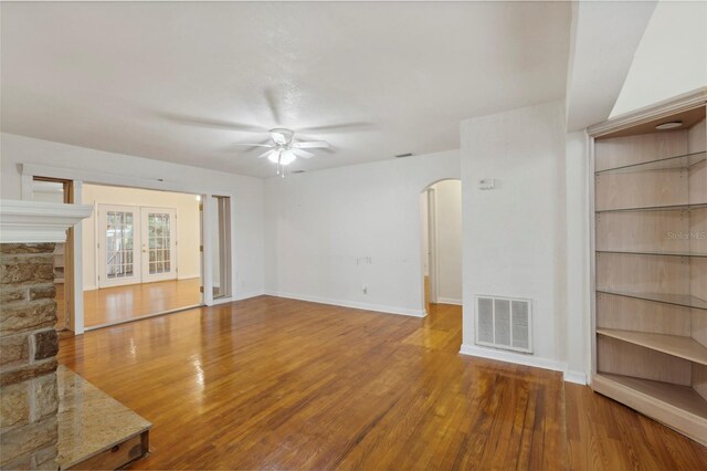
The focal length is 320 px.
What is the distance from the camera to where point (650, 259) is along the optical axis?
99.5 inches

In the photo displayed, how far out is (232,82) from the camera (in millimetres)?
2555

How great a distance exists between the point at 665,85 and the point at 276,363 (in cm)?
394

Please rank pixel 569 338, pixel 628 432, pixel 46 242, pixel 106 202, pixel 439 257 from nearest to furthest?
pixel 46 242
pixel 628 432
pixel 569 338
pixel 439 257
pixel 106 202

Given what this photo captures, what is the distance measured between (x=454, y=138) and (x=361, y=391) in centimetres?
321

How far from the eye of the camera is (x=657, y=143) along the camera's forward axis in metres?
2.49

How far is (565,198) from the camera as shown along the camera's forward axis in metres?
3.00

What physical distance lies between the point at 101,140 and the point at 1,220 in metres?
3.93

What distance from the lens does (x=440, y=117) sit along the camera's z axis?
3.41 metres

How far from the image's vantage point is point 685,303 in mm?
2268

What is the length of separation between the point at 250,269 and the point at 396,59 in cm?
537

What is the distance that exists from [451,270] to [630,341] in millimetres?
3591

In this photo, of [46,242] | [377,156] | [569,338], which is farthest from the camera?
[377,156]

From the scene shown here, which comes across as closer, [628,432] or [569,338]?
[628,432]

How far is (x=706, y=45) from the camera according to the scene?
1.99m

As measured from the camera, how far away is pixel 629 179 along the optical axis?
2.60 metres

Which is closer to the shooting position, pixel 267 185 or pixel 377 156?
pixel 377 156

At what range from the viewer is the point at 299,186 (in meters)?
6.38

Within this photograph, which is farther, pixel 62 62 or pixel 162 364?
pixel 162 364

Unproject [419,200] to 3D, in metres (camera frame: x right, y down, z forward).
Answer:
(1.04, -0.55, 5.05)

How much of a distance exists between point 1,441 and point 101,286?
8.30m

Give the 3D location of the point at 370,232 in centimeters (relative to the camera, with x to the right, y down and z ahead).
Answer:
(30, -5, 554)

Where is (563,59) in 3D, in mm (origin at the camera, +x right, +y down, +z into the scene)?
(1513, -1267, 2293)
